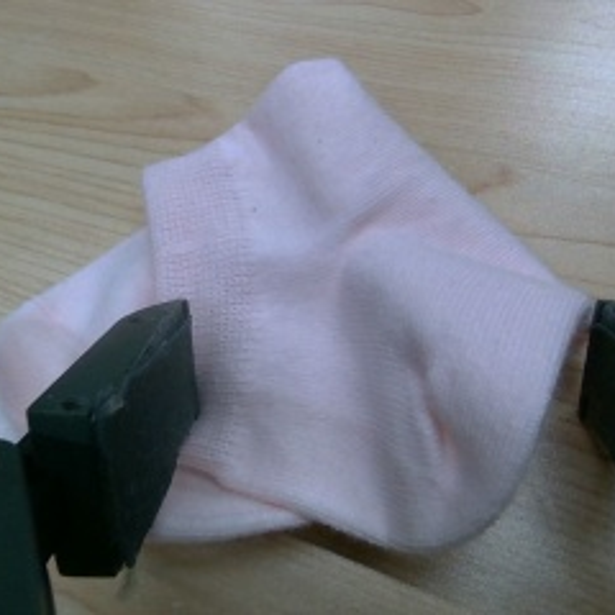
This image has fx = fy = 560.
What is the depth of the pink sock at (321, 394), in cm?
10.0
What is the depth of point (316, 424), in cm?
9.0
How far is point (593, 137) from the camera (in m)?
0.135
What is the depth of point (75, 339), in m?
0.101
